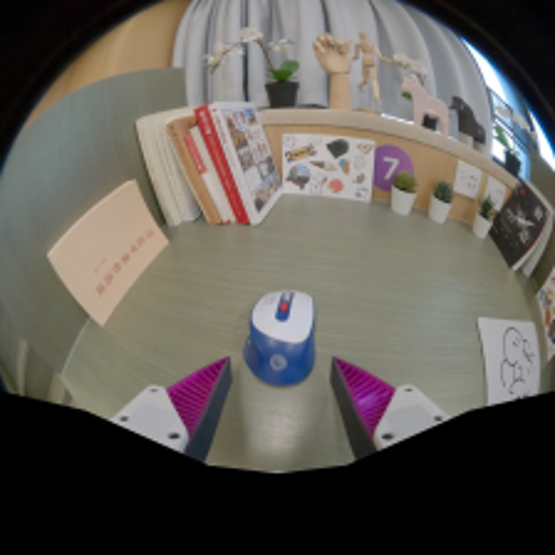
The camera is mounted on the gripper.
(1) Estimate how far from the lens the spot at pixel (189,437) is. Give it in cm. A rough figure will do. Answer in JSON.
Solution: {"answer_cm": 6}
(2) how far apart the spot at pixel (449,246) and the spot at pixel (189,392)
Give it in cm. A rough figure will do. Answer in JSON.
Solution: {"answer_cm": 47}
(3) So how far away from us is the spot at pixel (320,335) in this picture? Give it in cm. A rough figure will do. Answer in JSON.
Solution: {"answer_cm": 23}
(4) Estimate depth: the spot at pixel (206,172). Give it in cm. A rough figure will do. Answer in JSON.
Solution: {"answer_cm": 34}
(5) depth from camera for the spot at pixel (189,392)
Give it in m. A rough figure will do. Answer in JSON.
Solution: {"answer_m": 0.10}
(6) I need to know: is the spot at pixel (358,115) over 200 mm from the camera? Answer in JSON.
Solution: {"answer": true}
